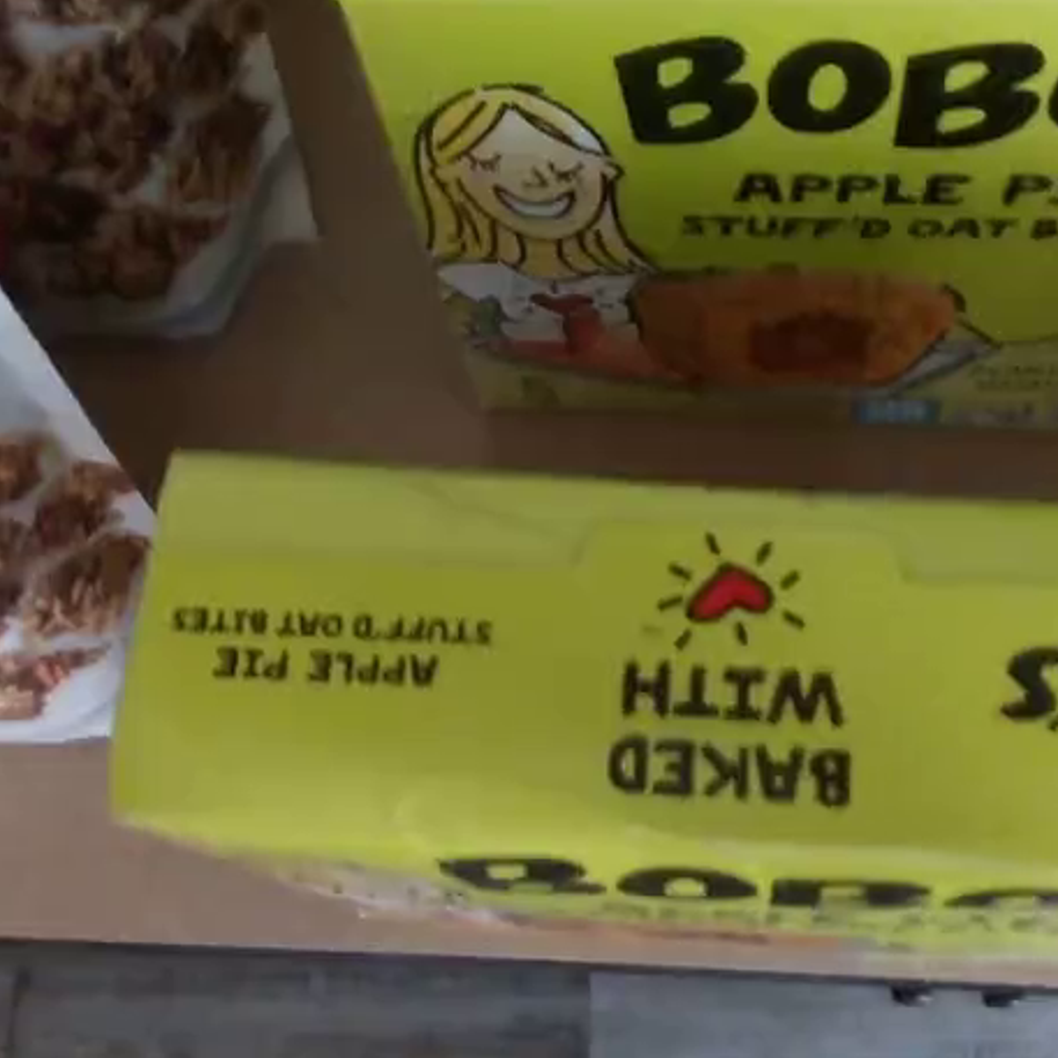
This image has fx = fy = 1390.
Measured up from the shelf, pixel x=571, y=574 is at 153 mm.
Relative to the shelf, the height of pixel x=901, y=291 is 70 mm.
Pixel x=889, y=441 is 0 mm above the shelf.
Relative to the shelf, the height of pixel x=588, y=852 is 149 mm.
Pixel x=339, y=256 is 0 mm above the shelf.
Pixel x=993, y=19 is 146 mm above the shelf.
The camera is 321 mm above the shelf.
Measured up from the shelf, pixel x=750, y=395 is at 21 mm.
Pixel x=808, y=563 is 153 mm above the shelf.
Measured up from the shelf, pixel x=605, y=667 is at 153 mm.
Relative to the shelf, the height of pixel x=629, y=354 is 40 mm.
